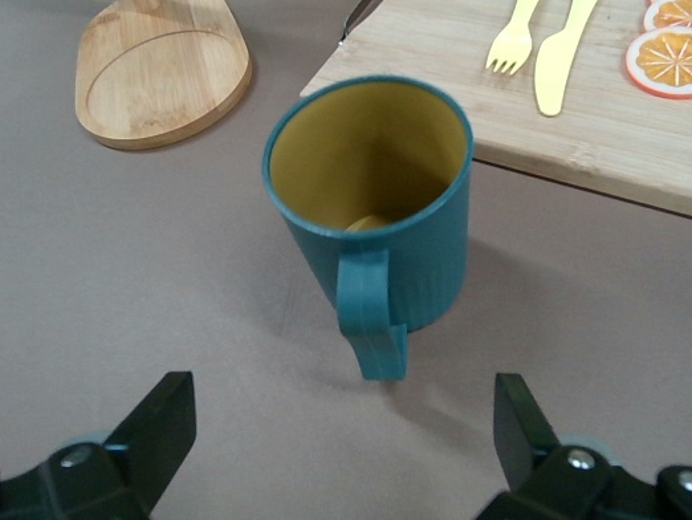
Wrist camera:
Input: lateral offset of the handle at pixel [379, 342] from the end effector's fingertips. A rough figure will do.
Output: right 1 cm
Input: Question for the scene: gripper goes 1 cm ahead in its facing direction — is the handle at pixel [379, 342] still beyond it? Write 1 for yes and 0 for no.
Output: 1
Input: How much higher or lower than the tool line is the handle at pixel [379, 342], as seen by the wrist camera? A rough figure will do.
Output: up 1 cm
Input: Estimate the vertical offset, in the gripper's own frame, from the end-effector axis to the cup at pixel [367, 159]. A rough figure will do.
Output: up 8 cm
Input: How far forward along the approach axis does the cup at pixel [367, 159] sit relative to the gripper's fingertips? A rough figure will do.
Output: about 10 cm
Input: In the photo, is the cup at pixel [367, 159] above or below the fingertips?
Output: above
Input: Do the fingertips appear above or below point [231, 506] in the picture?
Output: above
